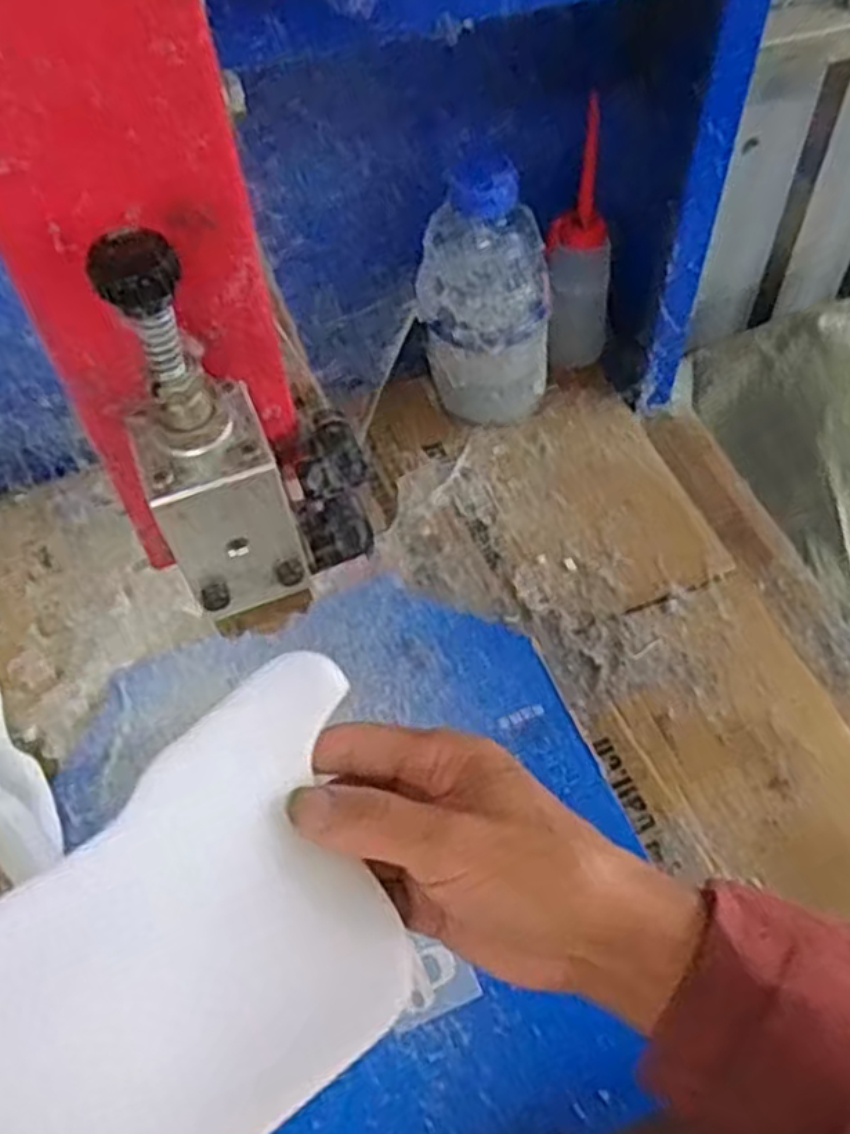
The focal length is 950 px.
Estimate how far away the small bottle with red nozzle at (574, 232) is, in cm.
65.1
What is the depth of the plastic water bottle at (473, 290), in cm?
63.0
